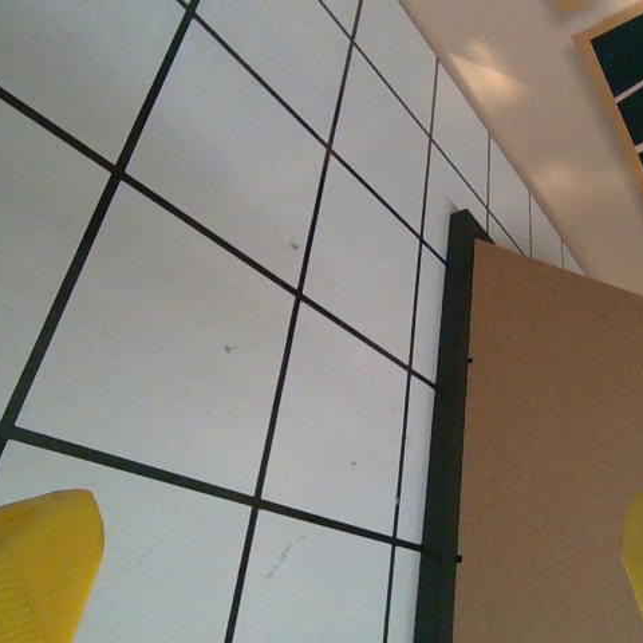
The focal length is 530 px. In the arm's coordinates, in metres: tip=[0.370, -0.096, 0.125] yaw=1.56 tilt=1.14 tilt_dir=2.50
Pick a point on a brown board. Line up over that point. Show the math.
Brown board: pixel (607, 394)
Where the gripper would land: (62, 520)
Gap right in the picture ≈ 0.337 m
Gap up in the picture ≈ 0.090 m
Picture right, in the arm's axes = (cos(yaw), sin(yaw)) = (cos(1.56), sin(1.56)) = (0.011, 1.000)
Picture up, in the arm's axes = (-sin(yaw), cos(yaw)) = (-1.000, 0.011)
Move = gap right · picture right + gap up · picture up = 0.337 · (0.011, 1.000) + 0.090 · (-1.000, 0.011) = (-0.086, 0.338) m
Target = tip + move = (0.370, -0.096) + (-0.086, 0.338) = (0.284, 0.242) m
Length of the move = √((-0.086)² + 0.338²) = 0.349 m
Lined up to begin with (within 0.02 m)? 0.349 ≥ 0.02, so no
